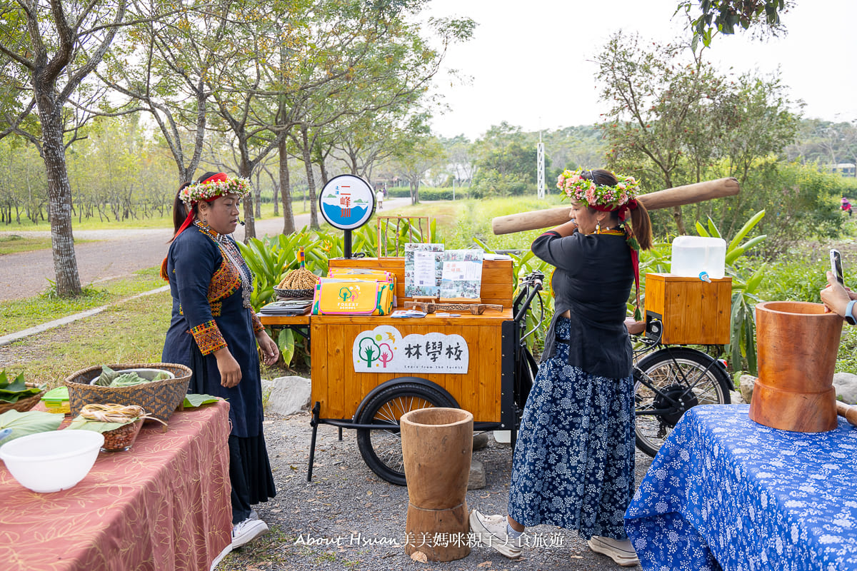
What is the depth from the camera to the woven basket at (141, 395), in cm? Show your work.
Edge pixels: (64, 382), (189, 382)
Actual size parallel to the image plane ~ 39.0 cm
Size in pixels = 189 - 64 = 125 px
Focal length ~ 600 px
Distance from the camera = focal length * actual size / size in pixels = 600 * 39.0 / 125 = 187.2 cm
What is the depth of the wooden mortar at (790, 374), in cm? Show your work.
Edge pixels: (796, 301), (796, 431)
Actual size parallel to the image plane ~ 36.9 cm
Size in pixels = 431 - 301 = 130 px
Distance from the camera = focal length * actual size / size in pixels = 600 * 36.9 / 130 = 170.3 cm
